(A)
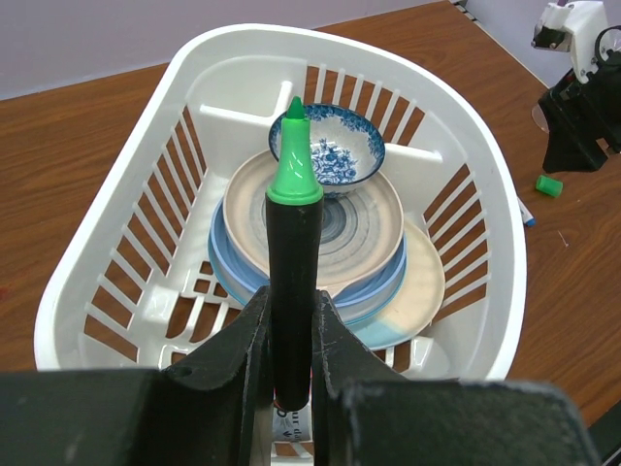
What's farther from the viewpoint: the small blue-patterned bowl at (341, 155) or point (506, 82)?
Point (506, 82)
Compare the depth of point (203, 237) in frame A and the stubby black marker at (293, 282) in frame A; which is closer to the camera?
The stubby black marker at (293, 282) in frame A
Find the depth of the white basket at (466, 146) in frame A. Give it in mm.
379 millimeters
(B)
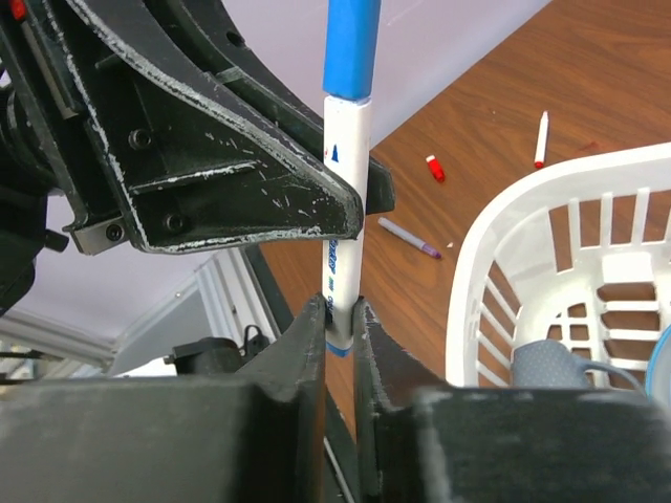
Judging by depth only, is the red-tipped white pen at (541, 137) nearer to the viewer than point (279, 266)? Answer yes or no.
Yes
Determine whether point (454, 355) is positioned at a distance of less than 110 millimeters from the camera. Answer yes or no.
No
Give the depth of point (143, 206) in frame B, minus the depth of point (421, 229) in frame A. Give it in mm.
-327 millimeters
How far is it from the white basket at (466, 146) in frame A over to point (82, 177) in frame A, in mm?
453 millimeters
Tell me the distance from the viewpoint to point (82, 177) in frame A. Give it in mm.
469 millimeters
